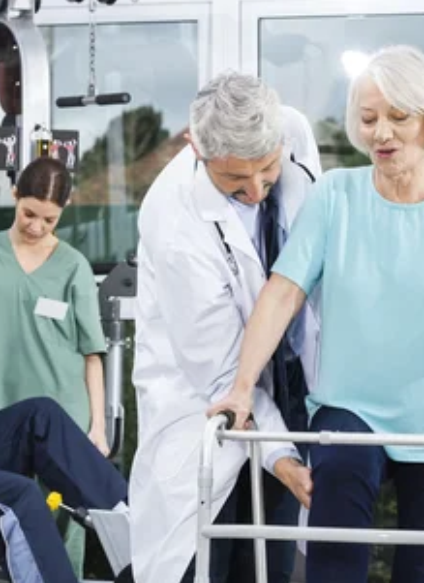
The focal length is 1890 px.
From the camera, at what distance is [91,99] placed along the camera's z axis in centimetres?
615

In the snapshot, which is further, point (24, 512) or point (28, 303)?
point (28, 303)

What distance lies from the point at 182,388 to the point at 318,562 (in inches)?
16.7

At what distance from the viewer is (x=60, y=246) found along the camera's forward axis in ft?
18.6

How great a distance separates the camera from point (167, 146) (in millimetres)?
6949

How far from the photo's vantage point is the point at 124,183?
6969 millimetres

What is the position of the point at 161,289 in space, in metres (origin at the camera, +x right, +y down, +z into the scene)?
(-0.09, 0.00, 3.46)

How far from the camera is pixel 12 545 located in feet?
15.2

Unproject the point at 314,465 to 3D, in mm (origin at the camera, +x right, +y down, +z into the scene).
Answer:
(184, 312, 3376)

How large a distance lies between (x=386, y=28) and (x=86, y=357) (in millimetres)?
1921

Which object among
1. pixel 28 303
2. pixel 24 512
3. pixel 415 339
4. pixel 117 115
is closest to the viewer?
pixel 415 339

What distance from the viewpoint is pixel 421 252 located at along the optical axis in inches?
132

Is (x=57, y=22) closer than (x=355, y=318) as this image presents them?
No

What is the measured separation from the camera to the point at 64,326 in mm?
5580

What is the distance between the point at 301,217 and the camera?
341cm

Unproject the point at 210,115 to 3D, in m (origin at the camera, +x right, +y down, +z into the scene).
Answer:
(0.00, -0.31, 3.33)

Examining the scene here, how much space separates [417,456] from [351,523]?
0.57 ft

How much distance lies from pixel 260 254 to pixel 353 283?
244mm

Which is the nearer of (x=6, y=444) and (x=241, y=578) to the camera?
(x=241, y=578)

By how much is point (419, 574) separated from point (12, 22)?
3023 millimetres

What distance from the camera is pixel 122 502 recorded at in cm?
497

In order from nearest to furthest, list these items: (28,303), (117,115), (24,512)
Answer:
(24,512), (28,303), (117,115)

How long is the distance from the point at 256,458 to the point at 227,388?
0.15 meters
